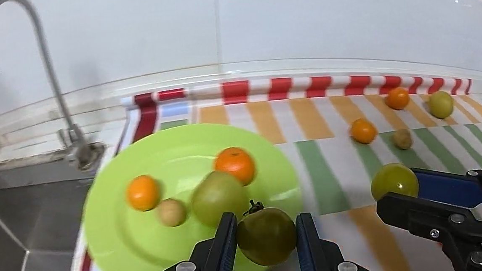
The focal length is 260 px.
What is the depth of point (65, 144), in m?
0.258
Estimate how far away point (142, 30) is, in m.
0.309
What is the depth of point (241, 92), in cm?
38.7
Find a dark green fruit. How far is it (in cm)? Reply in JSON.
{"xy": [267, 237], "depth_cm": 11.0}
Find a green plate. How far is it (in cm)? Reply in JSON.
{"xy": [130, 247], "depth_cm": 19.6}
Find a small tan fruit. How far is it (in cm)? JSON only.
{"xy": [171, 212], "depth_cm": 21.2}
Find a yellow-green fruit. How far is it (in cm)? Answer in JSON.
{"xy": [440, 104], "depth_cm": 37.2}
